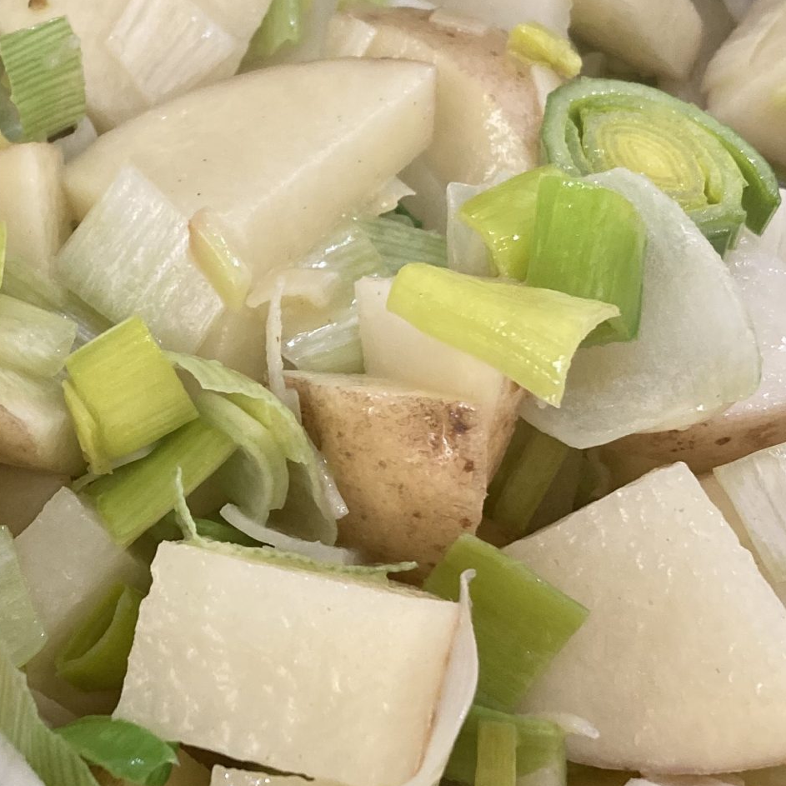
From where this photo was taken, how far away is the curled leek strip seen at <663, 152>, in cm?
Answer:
About 26.3 centimeters
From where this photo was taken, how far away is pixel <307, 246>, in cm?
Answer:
About 25.8 centimeters
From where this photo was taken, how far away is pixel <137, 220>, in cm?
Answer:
About 25.0 centimeters
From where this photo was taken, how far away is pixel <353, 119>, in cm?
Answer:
About 25.6 centimeters
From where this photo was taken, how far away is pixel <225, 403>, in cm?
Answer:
About 24.2 centimeters
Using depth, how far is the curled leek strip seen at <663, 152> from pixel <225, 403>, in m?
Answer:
About 0.060 meters
